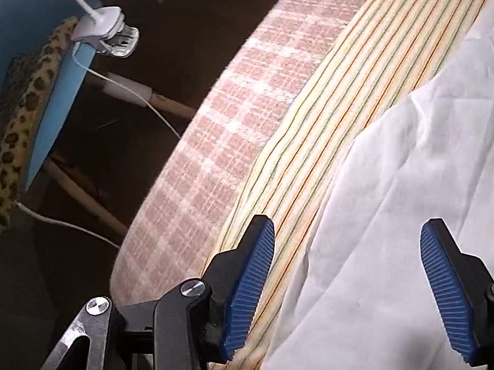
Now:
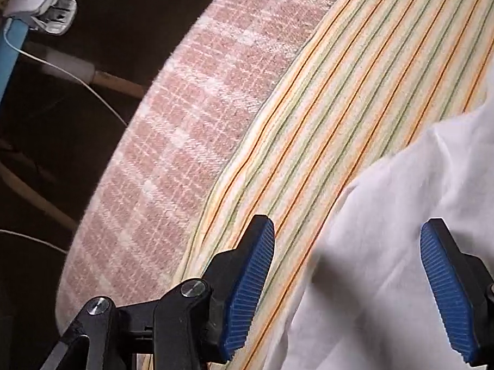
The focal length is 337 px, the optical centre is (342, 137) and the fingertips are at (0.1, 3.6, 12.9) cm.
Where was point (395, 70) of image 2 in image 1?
[392, 65]
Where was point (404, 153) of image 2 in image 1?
[388, 113]
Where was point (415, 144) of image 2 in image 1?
[397, 106]
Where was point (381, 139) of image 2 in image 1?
[380, 111]
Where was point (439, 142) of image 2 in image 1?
[414, 102]
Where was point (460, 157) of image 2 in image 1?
[427, 109]
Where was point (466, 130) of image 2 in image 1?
[429, 90]
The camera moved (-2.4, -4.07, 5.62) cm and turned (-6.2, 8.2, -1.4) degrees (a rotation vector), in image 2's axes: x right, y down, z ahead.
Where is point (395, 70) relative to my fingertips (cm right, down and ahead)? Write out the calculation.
Same point in image 1: (392, 65)
Lens distortion: small
Without the rotation = (392, 65) rotated by (6.2, -8.2, 1.4) degrees = (346, 28)
Disparity in x = 346 − 395 = -49 px
Pixels from centre = 346 − 342 = 4 px
Depth = (focal length × move right − pixels from centre × move ahead) ÷ disparity = (337 × (-2.4) − 4 × 5.62) ÷ (-49) = (-808.8 − 22.48) ÷ (-49) = -831.28 ÷ (-49) = 17.0 cm
Right of the camera = (x − centre x) × depth ÷ focal length = (395 − 342) × 17.0 ÷ 337 = 2.7 cm
Down from the camera = (y − centre y) × depth ÷ focal length = (70 − 137) × 17.0 ÷ 337 = -3.4 cm
Offset = (right, down, depth) − fingertips = (2.7, -3.4, 17.0) − (0.1, 3.6, 12.9) = (2.6, -7.0, 4.1) cm
Between the fingers? no
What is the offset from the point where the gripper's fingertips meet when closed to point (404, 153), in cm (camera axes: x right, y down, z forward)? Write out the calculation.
Same point in image 1: (388, 113)
Lens distortion: small
Without the rotation = (388, 113) rotated by (6.2, -8.2, 1.4) degrees = (341, 77)
Disparity in y = 77 − 153 = -76 px
Pixels from centre = 77 − 137 = -60 px
Depth = (focal length × move down − pixels from centre × move ahead) ÷ disparity = (337 × (-4.07) − (-60) × 5.62) ÷ (-76) = (-1371.59 − (-337.2)) ÷ (-76) = -1034.39 ÷ (-76) = 13.6 cm
Right of the camera = (x − centre x) × depth ÷ focal length = (404 − 342) × 13.6 ÷ 337 = 2.5 cm
Down from the camera = (y − centre y) × depth ÷ focal length = (153 − 137) × 13.6 ÷ 337 = 0.6 cm
Offset = (right, down, depth) − fingertips = (2.5, 0.6, 13.6) − (0.1, 3.6, 12.9) = (2.4, -3.0, 0.7) cm
Between the fingers? no
